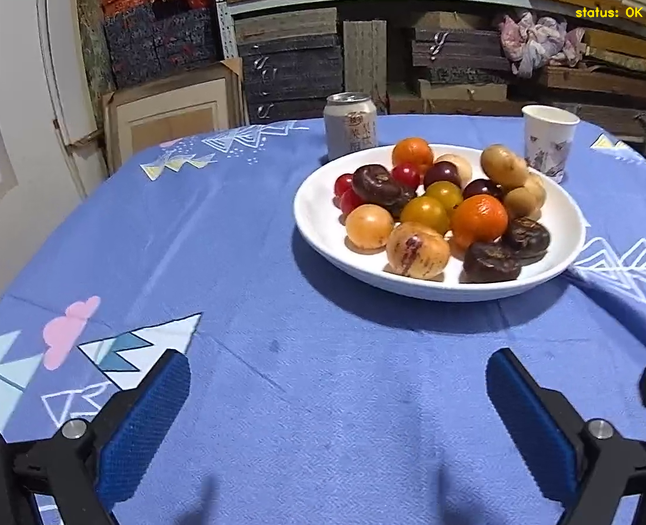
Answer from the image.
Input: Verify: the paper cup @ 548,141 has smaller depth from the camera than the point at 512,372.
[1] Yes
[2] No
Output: 2
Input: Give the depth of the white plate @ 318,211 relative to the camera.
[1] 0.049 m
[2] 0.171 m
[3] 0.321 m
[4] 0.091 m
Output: 3
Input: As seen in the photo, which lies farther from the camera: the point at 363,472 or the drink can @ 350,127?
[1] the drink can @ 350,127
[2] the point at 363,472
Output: 1
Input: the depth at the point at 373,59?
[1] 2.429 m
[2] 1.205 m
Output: 2
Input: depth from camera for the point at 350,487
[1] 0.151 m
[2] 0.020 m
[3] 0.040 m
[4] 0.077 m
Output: 1
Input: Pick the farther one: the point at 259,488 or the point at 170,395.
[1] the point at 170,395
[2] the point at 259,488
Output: 2
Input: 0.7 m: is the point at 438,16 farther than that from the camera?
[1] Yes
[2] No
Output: 1
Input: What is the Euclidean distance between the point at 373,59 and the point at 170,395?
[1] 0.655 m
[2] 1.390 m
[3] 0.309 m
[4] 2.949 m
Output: 2
